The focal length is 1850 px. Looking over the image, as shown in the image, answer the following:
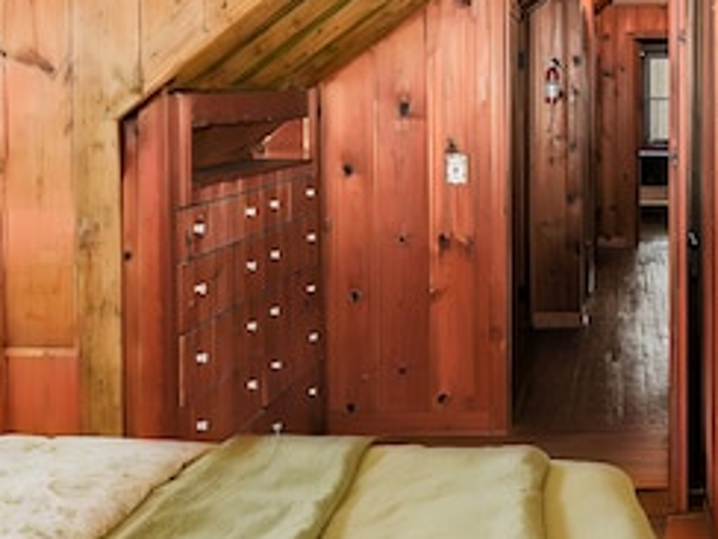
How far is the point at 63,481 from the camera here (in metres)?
3.35

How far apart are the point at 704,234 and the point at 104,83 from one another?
2.00 m

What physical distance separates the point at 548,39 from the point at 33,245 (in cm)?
619

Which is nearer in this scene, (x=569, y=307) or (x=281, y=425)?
(x=281, y=425)

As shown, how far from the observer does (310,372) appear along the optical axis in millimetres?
6897

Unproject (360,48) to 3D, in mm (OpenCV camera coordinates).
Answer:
(8, -820, 6942)

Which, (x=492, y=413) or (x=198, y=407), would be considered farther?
(x=492, y=413)

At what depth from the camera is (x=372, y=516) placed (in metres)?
3.34

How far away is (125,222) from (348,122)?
239 cm

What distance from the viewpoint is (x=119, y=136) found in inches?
192

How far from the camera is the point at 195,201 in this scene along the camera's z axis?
5107 millimetres

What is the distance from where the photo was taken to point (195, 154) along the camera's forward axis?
555 centimetres

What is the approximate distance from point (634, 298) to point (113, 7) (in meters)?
7.26

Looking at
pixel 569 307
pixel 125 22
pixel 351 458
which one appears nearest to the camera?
pixel 351 458

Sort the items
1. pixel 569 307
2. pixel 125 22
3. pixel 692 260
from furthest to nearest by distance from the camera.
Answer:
pixel 569 307
pixel 692 260
pixel 125 22

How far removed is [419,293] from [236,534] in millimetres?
4070

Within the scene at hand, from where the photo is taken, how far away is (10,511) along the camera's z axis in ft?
10.3

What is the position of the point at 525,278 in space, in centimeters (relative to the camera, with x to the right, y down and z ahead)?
(94, 5, 1042)

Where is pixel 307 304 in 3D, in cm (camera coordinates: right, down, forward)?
(-19, 13, 685)

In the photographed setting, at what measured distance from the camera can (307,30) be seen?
580cm

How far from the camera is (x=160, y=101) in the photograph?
16.1ft

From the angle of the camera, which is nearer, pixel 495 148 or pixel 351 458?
pixel 351 458

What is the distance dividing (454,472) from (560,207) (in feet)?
22.5
